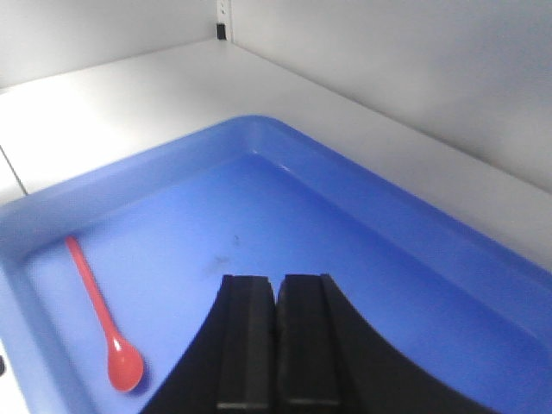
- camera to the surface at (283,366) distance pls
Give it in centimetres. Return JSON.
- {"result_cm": 7.7}
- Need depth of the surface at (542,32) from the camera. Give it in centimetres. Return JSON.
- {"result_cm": 32.8}
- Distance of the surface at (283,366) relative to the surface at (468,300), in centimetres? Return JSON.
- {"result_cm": 22.7}
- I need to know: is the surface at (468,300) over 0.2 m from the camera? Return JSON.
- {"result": true}
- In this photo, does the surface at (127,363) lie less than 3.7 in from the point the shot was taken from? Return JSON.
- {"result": false}
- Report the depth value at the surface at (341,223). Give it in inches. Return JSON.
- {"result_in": 12.6}
